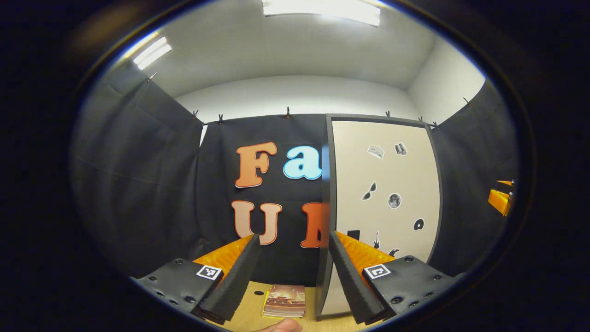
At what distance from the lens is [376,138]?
38.7 cm

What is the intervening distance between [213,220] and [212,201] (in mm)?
138

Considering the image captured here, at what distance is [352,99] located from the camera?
161.8 cm

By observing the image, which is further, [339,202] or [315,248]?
[315,248]

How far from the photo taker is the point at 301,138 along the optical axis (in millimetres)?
880

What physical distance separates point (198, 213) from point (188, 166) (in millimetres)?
342

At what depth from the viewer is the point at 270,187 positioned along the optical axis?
783mm

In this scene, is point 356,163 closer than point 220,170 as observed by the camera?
Yes

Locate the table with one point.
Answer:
(251, 318)

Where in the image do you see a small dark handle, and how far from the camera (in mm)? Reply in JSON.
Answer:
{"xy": [353, 234], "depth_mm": 320}

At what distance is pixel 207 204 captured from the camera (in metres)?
0.778

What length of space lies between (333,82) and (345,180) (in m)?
1.886

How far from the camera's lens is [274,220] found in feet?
2.364

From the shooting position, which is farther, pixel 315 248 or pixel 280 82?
pixel 280 82

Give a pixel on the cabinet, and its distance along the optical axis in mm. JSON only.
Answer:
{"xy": [382, 203], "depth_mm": 337}

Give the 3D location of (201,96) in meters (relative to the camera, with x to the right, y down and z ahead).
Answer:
(-1.386, -1.196, 1.630)

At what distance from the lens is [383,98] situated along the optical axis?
1592 mm

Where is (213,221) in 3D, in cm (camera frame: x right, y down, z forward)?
(-50.6, 38.5, 76.4)

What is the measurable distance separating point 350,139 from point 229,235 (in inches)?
34.18

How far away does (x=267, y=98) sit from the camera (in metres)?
1.611
